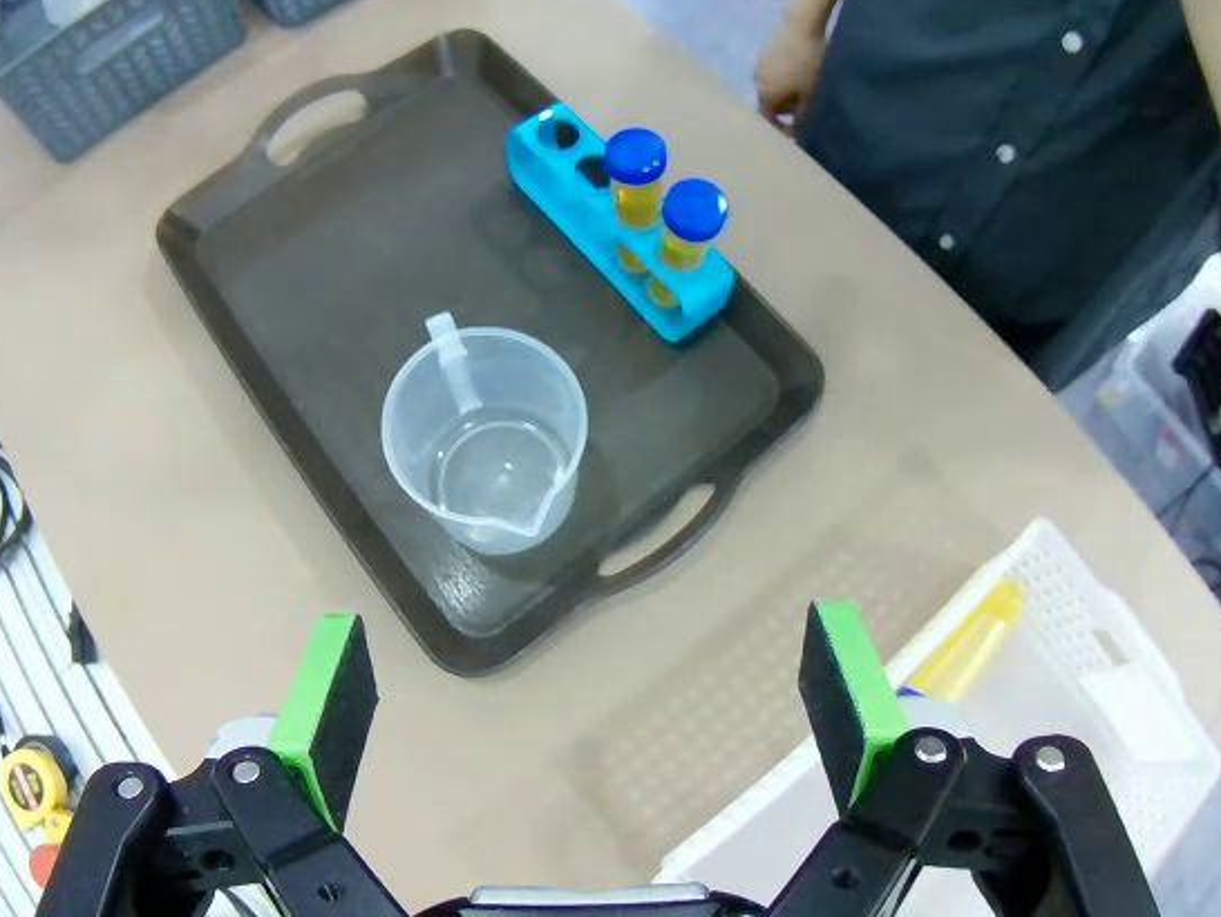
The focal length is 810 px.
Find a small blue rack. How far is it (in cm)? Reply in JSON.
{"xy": [553, 150], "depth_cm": 49.6}
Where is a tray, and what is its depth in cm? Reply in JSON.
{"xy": [314, 262], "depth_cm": 53.1}
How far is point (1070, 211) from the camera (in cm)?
49.2
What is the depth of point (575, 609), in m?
0.43
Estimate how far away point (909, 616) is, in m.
0.45
